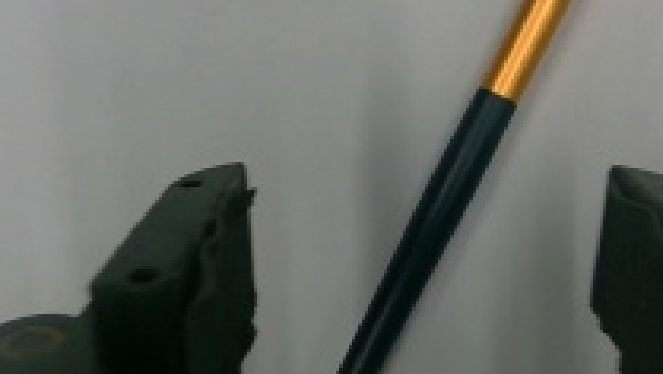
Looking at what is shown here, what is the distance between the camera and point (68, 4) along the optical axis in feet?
0.475

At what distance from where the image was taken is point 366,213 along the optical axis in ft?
0.431

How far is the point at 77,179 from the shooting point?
14.6 centimetres

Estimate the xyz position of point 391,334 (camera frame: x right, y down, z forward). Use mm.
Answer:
(12, 28, 128)

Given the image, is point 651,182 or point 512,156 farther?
point 512,156

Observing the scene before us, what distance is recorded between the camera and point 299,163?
13.4 cm

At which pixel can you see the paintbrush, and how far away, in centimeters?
(410, 270), 12.5 centimeters

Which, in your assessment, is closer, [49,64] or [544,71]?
[544,71]

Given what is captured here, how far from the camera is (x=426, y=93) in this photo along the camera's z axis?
5.04 inches

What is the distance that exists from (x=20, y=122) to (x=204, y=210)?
74mm

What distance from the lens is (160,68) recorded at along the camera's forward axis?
0.141m

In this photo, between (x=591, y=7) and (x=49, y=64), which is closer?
(x=591, y=7)

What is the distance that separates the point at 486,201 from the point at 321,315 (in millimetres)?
39

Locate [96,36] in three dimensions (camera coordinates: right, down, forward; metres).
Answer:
(-0.046, -0.030, 0.144)

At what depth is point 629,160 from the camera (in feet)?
0.392

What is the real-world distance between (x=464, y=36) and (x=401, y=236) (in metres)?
0.038

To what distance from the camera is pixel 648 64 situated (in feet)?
0.388
